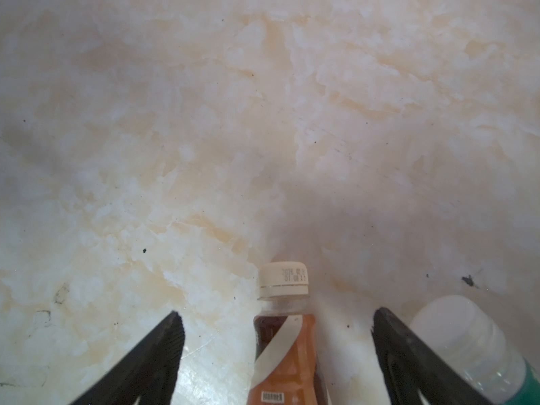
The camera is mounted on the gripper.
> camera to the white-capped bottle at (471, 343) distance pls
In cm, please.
11
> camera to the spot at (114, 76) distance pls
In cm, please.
21
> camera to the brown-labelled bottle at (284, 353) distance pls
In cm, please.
13
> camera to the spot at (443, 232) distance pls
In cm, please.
16
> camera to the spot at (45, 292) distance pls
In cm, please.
18
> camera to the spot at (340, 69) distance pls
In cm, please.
19
